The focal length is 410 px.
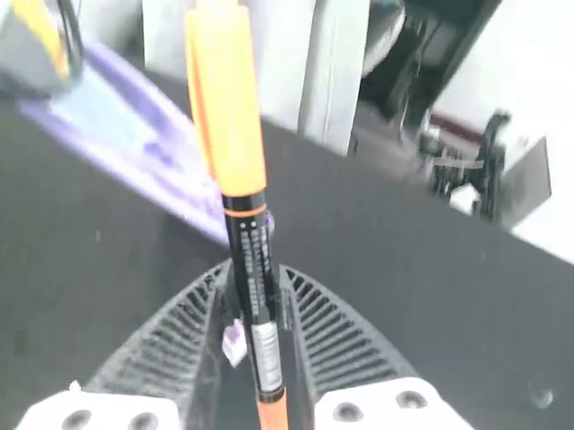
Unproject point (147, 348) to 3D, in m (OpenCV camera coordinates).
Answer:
(-0.030, 0.031, 0.091)

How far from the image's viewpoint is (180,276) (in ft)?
1.09

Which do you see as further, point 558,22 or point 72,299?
point 558,22

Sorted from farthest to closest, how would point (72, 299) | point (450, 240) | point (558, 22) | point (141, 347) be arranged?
point (558, 22) → point (450, 240) → point (72, 299) → point (141, 347)

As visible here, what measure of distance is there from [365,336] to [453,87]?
5.923 feet

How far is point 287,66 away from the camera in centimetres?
62.1

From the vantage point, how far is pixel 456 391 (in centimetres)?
32.2

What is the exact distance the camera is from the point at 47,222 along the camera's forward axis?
33.4cm

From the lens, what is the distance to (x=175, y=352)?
0.299ft

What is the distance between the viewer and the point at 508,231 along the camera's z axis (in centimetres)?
42.5

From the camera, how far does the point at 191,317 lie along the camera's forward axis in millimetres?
101

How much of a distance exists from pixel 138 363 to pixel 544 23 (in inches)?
63.79

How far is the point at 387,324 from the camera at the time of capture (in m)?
0.34

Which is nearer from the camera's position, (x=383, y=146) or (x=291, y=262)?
(x=291, y=262)

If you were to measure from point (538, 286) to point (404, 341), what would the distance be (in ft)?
0.53

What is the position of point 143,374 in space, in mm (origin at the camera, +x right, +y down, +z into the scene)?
(-29, 34, 85)

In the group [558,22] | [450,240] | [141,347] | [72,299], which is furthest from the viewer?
[558,22]

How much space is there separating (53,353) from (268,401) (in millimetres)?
209

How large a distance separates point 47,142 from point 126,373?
35.7cm

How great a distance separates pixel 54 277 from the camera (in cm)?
31.1

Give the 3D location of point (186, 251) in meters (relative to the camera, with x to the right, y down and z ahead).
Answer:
(-0.080, 0.035, 0.345)

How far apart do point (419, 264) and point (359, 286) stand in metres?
0.07

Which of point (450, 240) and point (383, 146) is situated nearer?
point (450, 240)
